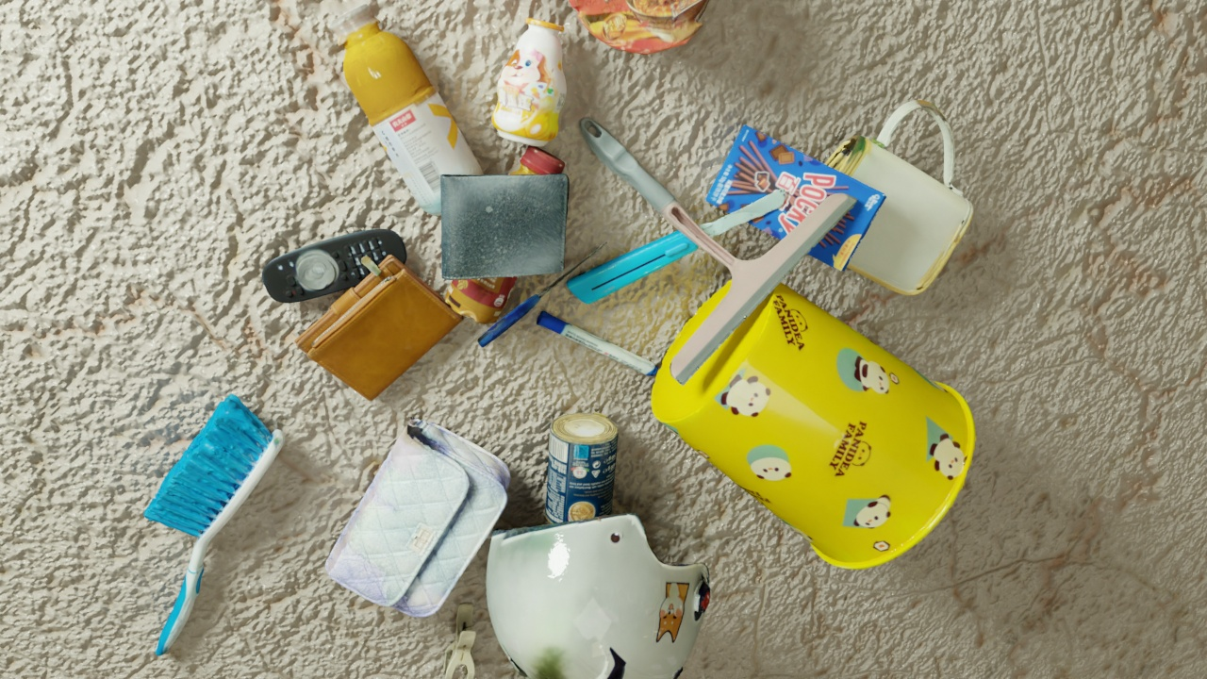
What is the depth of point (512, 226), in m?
0.788
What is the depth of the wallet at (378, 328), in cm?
85.0
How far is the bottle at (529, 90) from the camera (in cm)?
79.3
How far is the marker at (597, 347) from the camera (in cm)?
92.6
